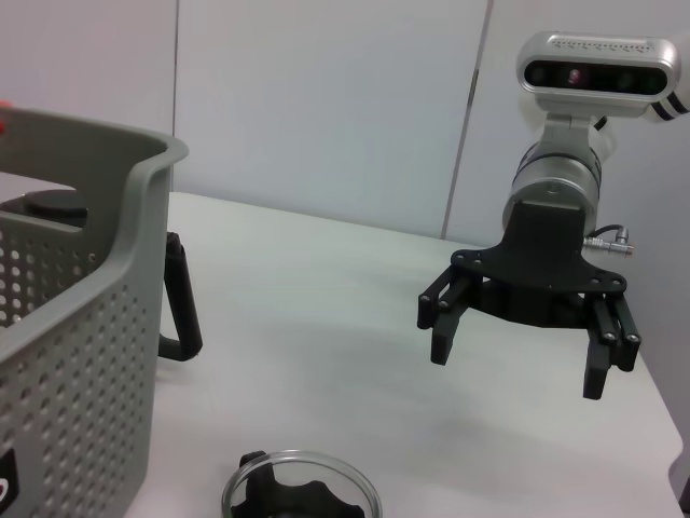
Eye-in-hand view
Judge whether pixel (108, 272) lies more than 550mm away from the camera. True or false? false
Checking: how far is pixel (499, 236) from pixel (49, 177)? about 623mm
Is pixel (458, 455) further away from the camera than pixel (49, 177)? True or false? true
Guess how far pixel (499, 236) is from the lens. about 861mm
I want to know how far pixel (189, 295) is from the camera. about 453mm
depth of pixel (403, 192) about 863mm
